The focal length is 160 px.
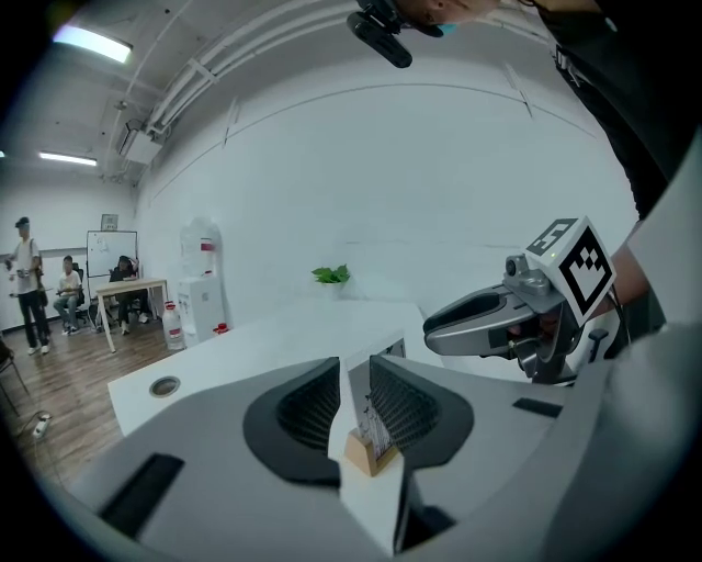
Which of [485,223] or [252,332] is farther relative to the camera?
[485,223]

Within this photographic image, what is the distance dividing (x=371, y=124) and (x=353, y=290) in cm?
94.5

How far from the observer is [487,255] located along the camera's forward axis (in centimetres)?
68.8

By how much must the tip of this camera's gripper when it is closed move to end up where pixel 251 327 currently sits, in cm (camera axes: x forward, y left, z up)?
(34.6, 31.7, -9.8)

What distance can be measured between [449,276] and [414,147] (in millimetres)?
688

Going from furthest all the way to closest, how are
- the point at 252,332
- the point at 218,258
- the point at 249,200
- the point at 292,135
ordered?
the point at 218,258 → the point at 249,200 → the point at 292,135 → the point at 252,332

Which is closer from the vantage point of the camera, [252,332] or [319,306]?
[252,332]

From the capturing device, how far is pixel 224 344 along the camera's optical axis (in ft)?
1.125

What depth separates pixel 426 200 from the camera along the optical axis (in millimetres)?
732

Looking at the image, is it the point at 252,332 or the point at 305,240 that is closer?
the point at 252,332

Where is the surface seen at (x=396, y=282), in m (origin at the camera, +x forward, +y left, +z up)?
(0.821, -0.225, -0.020)

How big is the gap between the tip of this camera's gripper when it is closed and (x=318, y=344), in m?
0.339

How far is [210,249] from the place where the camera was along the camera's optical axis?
100.5cm

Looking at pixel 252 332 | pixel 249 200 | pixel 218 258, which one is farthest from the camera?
pixel 218 258

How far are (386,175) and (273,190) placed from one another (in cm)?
69.2

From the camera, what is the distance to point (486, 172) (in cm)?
62.4

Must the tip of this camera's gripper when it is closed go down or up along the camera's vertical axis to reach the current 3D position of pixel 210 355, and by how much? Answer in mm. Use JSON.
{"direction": "down", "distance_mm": 119}

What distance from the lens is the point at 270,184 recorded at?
922mm

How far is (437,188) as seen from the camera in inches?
27.88

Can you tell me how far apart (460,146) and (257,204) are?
1.252 meters

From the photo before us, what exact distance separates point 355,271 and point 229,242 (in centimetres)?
98.4

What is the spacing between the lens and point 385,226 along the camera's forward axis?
31.42 inches

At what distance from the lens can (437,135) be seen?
25.81 inches

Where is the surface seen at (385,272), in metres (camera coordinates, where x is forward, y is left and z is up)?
(0.828, -0.170, 0.030)

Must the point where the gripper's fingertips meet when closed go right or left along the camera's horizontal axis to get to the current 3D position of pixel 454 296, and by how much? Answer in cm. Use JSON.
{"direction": "right", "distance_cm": 50.7}

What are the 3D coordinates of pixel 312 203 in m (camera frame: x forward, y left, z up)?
(0.873, 0.225, 0.423)

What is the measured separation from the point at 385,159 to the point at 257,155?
902mm
